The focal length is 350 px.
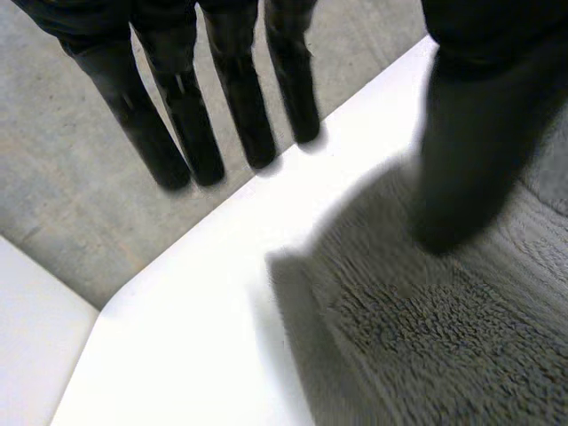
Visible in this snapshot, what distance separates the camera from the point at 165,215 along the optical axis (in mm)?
510

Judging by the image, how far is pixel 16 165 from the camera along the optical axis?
443mm

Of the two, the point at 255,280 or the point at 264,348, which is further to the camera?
the point at 255,280

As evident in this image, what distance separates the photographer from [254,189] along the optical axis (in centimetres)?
47.2

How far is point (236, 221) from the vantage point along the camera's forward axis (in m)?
0.422

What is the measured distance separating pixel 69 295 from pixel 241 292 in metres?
0.330

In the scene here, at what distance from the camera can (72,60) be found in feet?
1.397

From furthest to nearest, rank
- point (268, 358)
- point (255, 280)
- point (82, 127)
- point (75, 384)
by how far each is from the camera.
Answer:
point (82, 127) > point (75, 384) > point (255, 280) > point (268, 358)

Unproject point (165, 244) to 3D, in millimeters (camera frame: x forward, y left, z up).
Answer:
(519, 178, -43)

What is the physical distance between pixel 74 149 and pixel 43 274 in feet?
0.565

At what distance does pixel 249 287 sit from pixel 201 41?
345mm

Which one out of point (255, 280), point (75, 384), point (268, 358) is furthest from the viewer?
point (75, 384)

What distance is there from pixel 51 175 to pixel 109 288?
0.180m

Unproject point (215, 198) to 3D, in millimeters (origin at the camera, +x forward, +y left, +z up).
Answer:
(520, 104, 26)

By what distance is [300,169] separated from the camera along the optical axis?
16.52 inches

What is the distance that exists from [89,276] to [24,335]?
14.1 centimetres

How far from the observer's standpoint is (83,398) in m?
0.321

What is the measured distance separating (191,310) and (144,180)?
0.803 ft

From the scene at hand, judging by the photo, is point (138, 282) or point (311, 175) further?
point (138, 282)

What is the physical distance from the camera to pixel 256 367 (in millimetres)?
204

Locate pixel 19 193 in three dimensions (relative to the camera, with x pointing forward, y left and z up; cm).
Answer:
(45.3, 34.9, 3.0)

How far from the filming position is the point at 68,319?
444 millimetres
